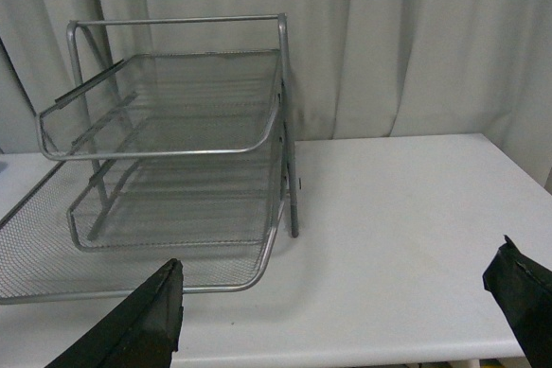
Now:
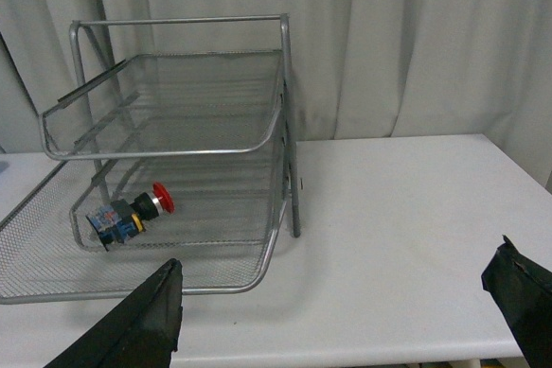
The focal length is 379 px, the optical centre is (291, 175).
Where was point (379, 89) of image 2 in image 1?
[377, 89]
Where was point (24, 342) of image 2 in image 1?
[21, 343]
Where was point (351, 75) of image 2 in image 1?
[350, 74]
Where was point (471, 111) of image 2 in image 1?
[469, 110]
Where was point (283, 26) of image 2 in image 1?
[281, 25]
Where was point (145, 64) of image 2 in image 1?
[143, 64]
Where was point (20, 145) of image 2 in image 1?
[18, 145]
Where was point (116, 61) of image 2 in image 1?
[114, 61]
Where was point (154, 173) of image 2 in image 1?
[153, 173]
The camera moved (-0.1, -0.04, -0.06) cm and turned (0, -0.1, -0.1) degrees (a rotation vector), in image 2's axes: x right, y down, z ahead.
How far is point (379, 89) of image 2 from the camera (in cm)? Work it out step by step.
In image 1: (377, 89)
Lens distortion: small
Corrected for the turn = (377, 89) rotated by (0, 0.1, 0.1) degrees = (378, 89)
Parallax in x = 378 − 379 = -1 px, too small to triangulate
Estimated depth ≈ 69.4 cm
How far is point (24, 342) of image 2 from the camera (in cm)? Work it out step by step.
In image 1: (21, 343)
Lens distortion: small
Corrected for the turn = (21, 343) rotated by (0, 0.1, 0.1) degrees = (22, 342)
Parallax in x = 22 − 24 = -2 px, too small to triangulate
Estimated depth ≈ 38.5 cm
